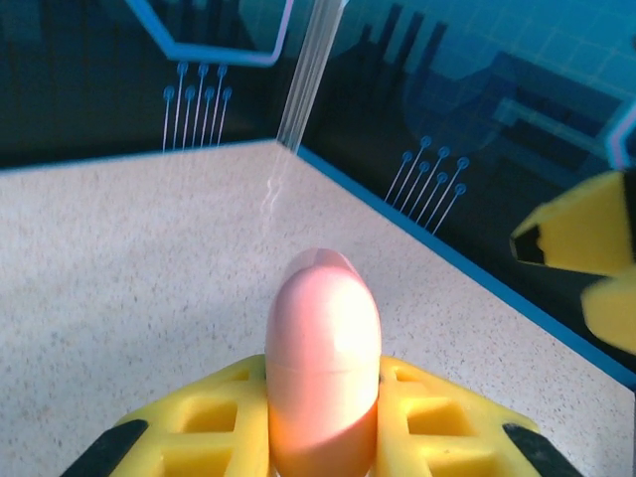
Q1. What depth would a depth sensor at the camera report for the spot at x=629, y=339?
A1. Roughly 4.3in

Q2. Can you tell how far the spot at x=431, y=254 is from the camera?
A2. Roughly 24.3in

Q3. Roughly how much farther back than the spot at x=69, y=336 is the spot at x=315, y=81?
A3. Roughly 16.9in

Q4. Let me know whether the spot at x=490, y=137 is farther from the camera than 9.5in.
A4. Yes

